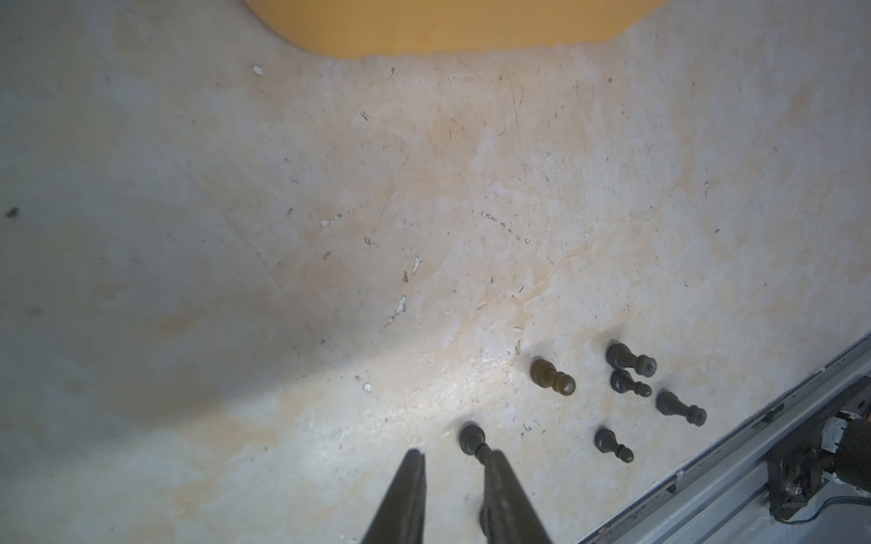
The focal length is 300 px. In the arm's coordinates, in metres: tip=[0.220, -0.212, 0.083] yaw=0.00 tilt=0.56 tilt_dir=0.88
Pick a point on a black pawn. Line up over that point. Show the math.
Black pawn: at (606, 439)
Where the gripper would land: (393, 380)
Offset right in the picture ≈ 0.146 m
Offset up in the picture ≈ -0.054 m
Picture right, in the arm's axes = (cos(yaw), sin(yaw)) = (cos(0.00), sin(0.00)) = (1.000, 0.000)
Picture up, in the arm's axes = (-sin(yaw), cos(yaw)) = (0.000, 1.000)
Move = offset right * picture right + offset up * picture up = 0.146 * (1.000, 0.000) + (-0.054) * (0.000, 1.000) = (0.146, -0.054) m
Target = tip + move = (0.220, -0.212) + (0.146, -0.054) = (0.366, -0.266) m
Length of the move = sqrt(0.146^2 + (-0.054)^2) = 0.156 m
Lined up before the move (within 0.02 m)? 0.156 >= 0.02, so no
